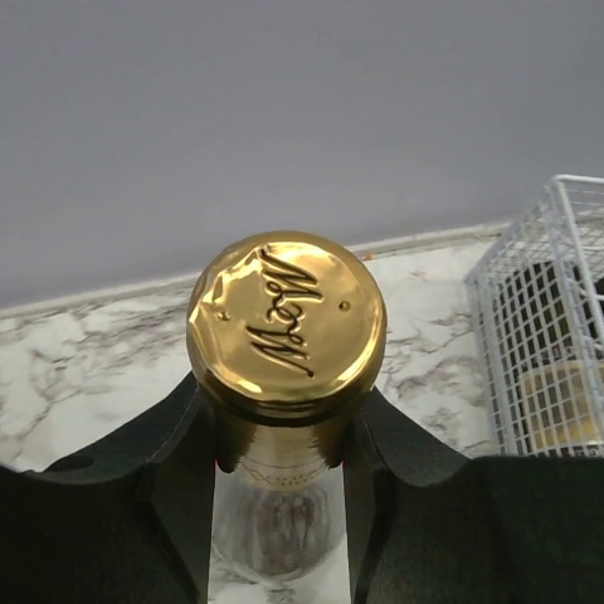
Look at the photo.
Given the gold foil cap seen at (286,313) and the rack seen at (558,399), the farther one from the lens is the rack.
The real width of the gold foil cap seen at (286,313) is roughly 3.6cm.
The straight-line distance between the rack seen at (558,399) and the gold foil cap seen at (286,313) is 29.9cm.
